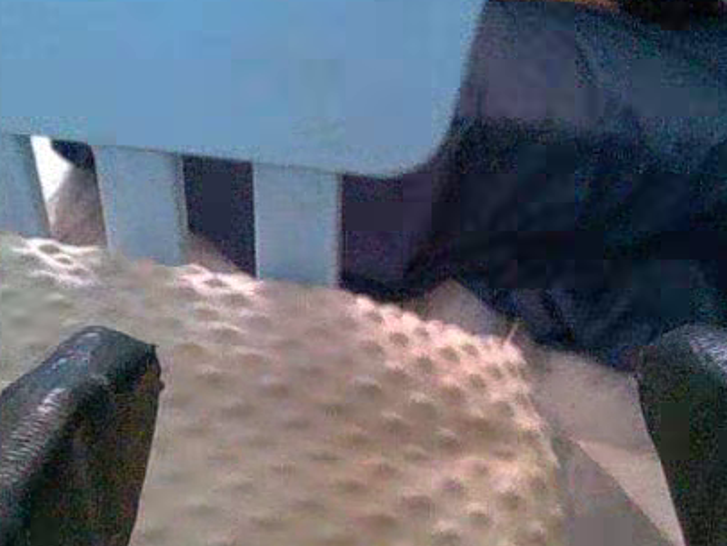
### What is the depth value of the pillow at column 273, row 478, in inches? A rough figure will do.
11in

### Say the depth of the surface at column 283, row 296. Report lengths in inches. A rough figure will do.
14in

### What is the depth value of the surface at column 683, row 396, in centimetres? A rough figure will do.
9cm

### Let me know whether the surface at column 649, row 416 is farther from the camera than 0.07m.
yes

